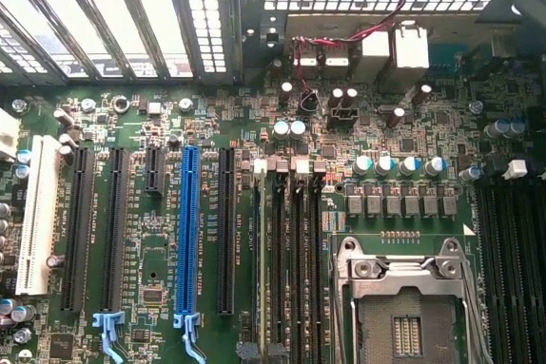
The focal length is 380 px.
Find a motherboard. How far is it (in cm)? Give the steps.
Position in the image: (214, 220)
Endpoints: (2, 247), (479, 247)
Apparent span = 479 - 2 = 477 px
Real span ~ 26.5 cm
Depth = focal length * real span / apparent span = 380 * 26.5 / 477 = 21.1 cm
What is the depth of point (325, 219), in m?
0.208
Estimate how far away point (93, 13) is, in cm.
16.4
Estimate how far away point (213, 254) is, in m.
0.206
